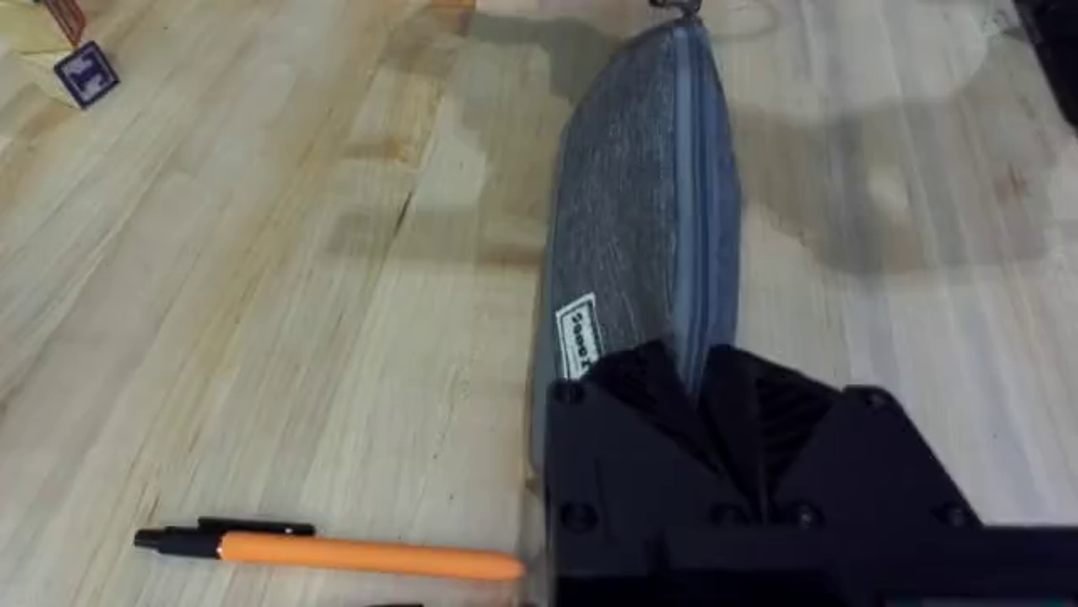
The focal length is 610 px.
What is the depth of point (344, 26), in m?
0.406
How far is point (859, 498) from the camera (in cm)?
10.4
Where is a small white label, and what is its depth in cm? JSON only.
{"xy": [578, 321], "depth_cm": 23.2}
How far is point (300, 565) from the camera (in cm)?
22.8
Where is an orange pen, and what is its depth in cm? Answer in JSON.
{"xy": [229, 540], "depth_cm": 22.7}
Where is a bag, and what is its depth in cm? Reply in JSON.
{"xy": [645, 225], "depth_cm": 21.5}
